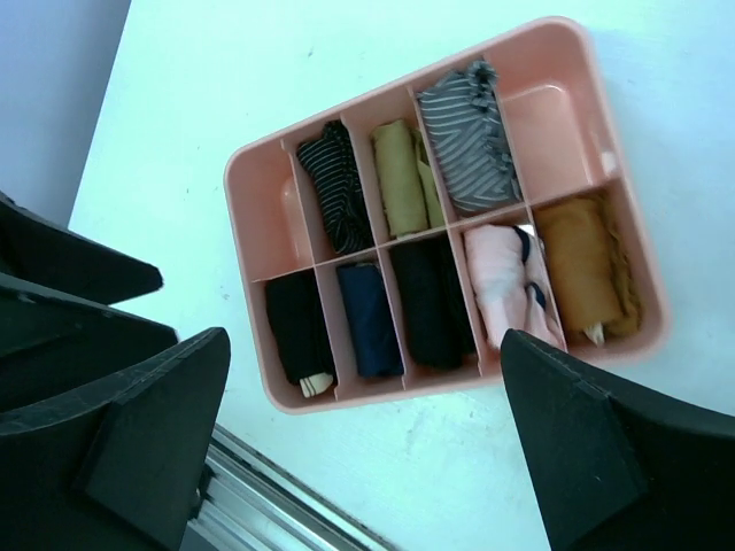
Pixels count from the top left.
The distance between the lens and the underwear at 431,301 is thirty-six centimetres.
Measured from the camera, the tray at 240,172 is forty-two centimetres away.
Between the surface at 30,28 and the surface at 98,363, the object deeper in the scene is the surface at 30,28.
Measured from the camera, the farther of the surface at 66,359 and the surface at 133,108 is the surface at 133,108.
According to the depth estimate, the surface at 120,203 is fifty-eight centimetres from the camera.
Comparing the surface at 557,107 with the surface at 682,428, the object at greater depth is the surface at 557,107.
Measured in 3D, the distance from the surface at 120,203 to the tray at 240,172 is twenty-six centimetres.
